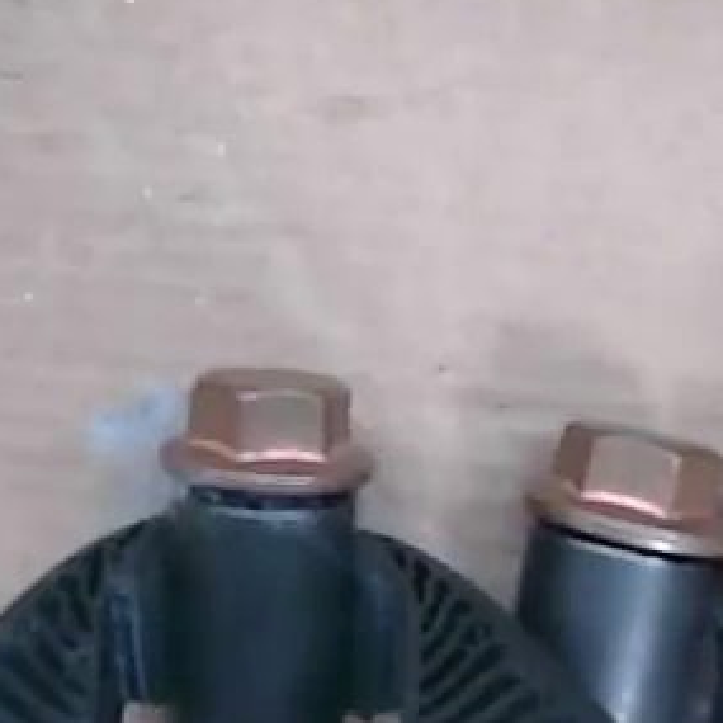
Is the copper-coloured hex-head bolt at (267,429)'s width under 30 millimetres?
yep
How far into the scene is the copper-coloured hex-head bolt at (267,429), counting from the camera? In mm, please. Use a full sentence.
The range from the camera to the copper-coloured hex-head bolt at (267,429) is 109 millimetres.
